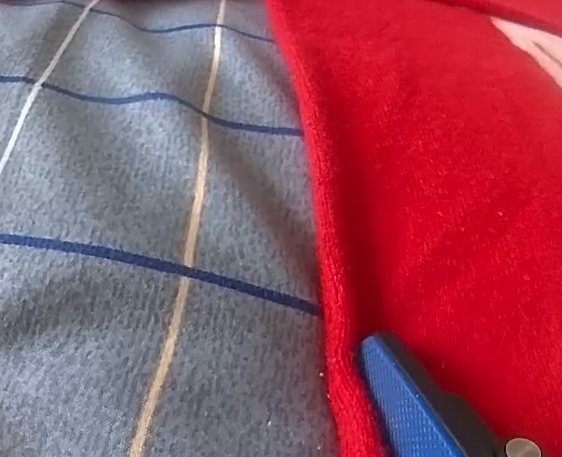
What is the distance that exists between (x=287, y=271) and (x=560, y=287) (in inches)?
2.80

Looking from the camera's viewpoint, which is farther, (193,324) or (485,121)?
(485,121)

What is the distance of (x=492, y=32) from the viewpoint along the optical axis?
0.733 ft

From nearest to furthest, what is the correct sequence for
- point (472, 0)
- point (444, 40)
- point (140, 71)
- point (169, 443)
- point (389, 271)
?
1. point (169, 443)
2. point (389, 271)
3. point (140, 71)
4. point (444, 40)
5. point (472, 0)

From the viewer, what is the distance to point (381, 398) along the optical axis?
0.327ft

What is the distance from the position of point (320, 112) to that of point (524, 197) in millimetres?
63

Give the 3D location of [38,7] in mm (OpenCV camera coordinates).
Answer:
(-82, -78, 164)

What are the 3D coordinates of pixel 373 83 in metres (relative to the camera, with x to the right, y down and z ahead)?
(0.030, -0.044, 0.163)

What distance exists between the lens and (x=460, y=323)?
0.369ft

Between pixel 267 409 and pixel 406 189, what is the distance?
0.068 meters

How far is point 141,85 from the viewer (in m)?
0.146

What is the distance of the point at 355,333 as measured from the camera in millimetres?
107

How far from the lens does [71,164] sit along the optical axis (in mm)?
120

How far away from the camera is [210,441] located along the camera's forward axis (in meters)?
0.088

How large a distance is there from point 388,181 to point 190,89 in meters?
0.062

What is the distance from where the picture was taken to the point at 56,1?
0.172 m

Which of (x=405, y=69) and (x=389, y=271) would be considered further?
(x=405, y=69)
